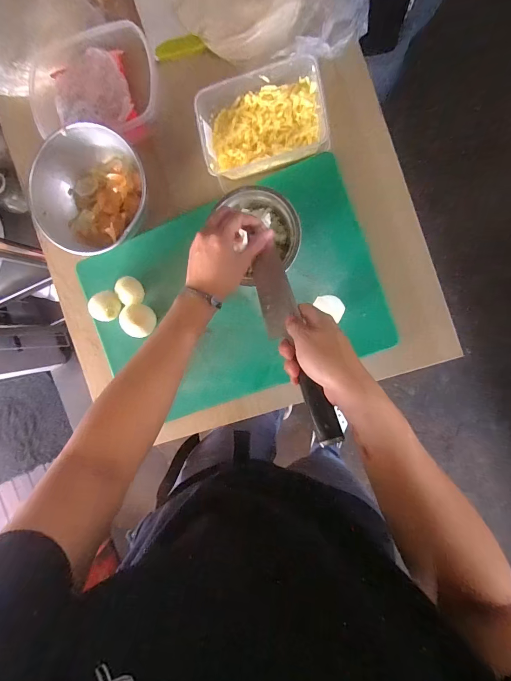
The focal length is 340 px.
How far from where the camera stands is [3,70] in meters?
0.554

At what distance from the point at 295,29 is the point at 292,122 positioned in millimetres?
139

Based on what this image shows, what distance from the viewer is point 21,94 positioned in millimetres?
600

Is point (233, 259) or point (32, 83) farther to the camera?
point (32, 83)

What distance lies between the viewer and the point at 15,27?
601 millimetres

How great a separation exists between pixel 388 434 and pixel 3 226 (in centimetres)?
97.1

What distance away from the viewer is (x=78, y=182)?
55.2 centimetres

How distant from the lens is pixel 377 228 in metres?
0.516

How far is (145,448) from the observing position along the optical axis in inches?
14.91

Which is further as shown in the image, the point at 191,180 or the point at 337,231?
the point at 191,180

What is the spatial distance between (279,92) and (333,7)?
0.131 m

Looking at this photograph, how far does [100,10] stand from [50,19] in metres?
0.101

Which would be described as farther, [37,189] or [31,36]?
[31,36]

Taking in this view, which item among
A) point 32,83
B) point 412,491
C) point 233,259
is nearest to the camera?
point 412,491

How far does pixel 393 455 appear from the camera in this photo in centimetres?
30.6

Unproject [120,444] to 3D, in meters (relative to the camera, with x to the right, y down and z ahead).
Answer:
(-0.140, 0.108, 0.354)

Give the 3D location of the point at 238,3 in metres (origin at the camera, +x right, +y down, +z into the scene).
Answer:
(-0.026, -0.523, 0.531)

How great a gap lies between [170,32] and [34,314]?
39.92 inches

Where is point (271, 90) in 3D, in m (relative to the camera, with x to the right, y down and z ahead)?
(0.022, -0.354, 0.484)

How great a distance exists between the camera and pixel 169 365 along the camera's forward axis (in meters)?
0.388

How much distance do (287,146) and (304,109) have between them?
5.4 cm

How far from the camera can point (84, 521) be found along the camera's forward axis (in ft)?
0.978

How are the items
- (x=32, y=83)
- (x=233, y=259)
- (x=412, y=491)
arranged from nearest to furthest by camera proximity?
(x=412, y=491) < (x=233, y=259) < (x=32, y=83)
